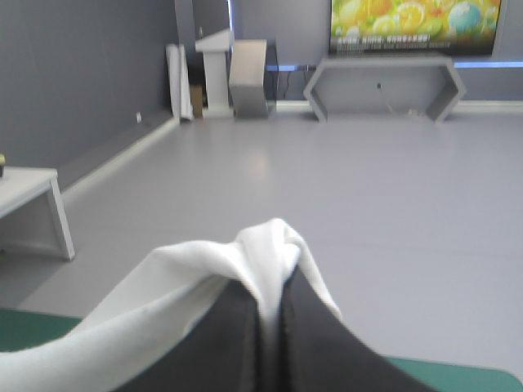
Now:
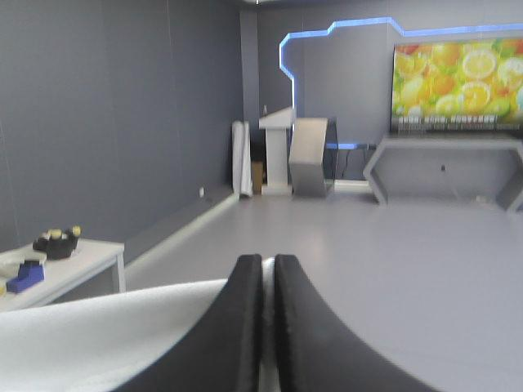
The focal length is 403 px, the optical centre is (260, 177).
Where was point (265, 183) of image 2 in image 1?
[205, 106]
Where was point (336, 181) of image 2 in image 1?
[277, 102]
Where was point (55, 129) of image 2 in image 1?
out of view
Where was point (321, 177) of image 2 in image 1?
[263, 99]
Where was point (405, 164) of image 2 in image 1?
[344, 83]
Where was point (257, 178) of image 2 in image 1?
[197, 102]
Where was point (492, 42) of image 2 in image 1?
out of view
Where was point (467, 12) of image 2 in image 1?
out of view
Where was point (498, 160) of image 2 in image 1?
[429, 76]
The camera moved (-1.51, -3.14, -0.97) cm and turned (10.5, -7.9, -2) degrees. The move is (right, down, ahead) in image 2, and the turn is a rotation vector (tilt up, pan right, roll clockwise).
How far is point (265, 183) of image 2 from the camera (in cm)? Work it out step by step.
In image 1: (205, 106)
Lens distortion: small
Corrected for the turn = (205, 106) rotated by (-10.5, 7.9, 2) degrees = (263, 180)
Shift in y = 180 - 183 = -3 px, too small to triangulate
Depth by eye ≈ 417.8 cm
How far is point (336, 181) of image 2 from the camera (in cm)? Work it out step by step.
In image 1: (277, 102)
Lens distortion: small
Corrected for the turn = (277, 102) rotated by (-10.5, 7.9, 2) degrees = (334, 178)
Shift in y = 178 - 181 = -3 px, too small to triangulate
Depth by eye ≈ 401.6 cm
